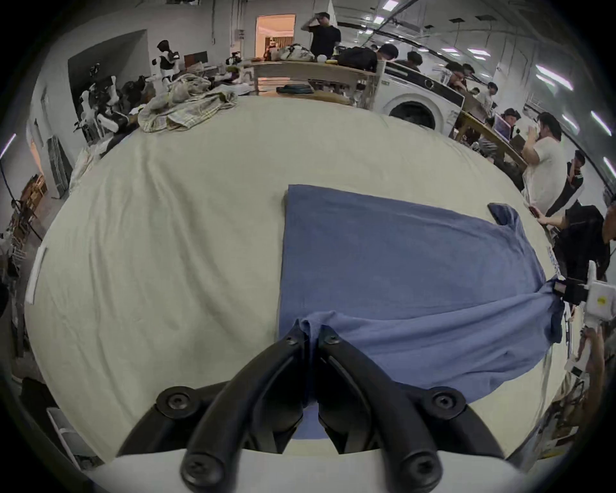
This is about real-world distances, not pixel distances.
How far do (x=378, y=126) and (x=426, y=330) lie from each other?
569 millimetres

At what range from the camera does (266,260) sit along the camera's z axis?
0.17 m

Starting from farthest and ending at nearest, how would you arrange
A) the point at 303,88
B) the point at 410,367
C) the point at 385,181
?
1. the point at 303,88
2. the point at 385,181
3. the point at 410,367

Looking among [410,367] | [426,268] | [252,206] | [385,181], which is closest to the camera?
[410,367]

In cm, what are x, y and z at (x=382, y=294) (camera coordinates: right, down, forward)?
(6.9, 4.4, 15.8)

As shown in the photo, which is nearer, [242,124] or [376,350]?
[376,350]

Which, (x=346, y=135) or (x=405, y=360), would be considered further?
(x=346, y=135)

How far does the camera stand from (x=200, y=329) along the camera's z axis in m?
0.13

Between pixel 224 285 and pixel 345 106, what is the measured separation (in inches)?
30.39

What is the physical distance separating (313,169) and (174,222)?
8.41 inches

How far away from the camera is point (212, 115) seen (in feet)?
1.33

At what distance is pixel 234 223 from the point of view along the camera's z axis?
196 millimetres

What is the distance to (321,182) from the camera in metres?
0.25

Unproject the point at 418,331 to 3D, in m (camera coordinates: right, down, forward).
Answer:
(0.096, 0.073, 0.130)

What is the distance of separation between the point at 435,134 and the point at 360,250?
0.82 metres

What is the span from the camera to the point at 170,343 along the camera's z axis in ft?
0.39

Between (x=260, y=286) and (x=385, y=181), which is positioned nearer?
(x=260, y=286)

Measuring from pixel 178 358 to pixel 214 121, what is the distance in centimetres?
53.3

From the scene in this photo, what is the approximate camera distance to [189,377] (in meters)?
0.11

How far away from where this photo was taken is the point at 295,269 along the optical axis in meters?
0.17

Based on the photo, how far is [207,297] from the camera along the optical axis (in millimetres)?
149

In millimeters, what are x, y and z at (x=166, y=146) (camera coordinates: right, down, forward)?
(-331, -234, 297)

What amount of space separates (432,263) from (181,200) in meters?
0.33
